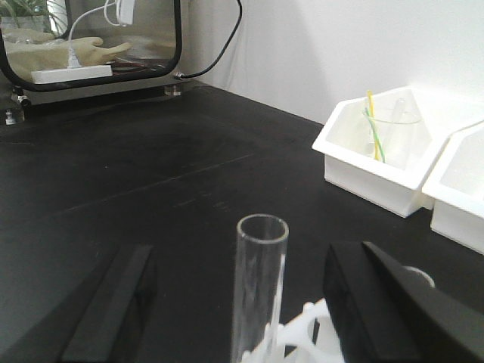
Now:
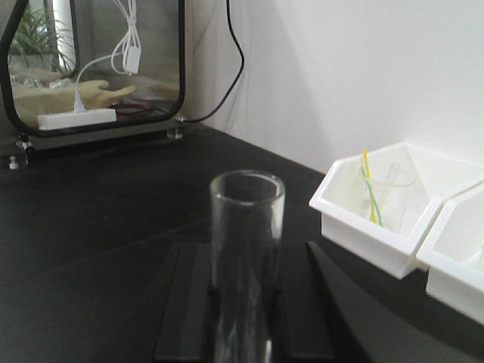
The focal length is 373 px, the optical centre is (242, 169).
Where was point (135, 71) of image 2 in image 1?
[129, 22]
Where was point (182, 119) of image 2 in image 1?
[180, 75]
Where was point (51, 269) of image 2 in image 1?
[52, 213]
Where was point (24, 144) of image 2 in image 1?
[19, 98]
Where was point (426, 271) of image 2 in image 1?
[430, 209]
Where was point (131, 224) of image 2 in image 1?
[132, 173]
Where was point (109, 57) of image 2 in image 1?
[101, 9]
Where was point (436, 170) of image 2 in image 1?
[442, 112]
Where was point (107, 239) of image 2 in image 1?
[107, 186]
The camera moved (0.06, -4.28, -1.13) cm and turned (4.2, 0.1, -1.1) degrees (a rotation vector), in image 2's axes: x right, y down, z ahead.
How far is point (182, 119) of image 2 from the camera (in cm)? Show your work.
Same point in image 1: (180, 75)
Lens distortion: small
Without the rotation = (180, 75) rotated by (-4.2, -0.1, 1.1) degrees = (182, 102)
Shift in y = 102 − 119 = -17 px
Pixels from centre = 102 − 169 = -67 px
Depth = (focal length × move down − pixels from centre × move ahead) / shift = (373 × (-4.28) − (-67) × (-1.13)) / (-17) = (-1596.44 − 75.71) / (-17) = -1672.15 / (-17) = 98.4 cm
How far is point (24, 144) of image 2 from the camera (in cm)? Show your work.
Same point in image 1: (19, 98)
Lens distortion: small
Without the rotation = (19, 98) rotated by (-4.2, -0.1, 1.1) degrees = (22, 122)
Shift in y = 122 − 144 = -22 px
Pixels from centre = 122 − 169 = -47 px
Depth = (focal length × move down − pixels from centre × move ahead) / shift = (373 × (-4.28) − (-47) × (-1.13)) / (-22) = (-1596.44 − 53.11) / (-22) = -1649.55 / (-22) = 75.0 cm
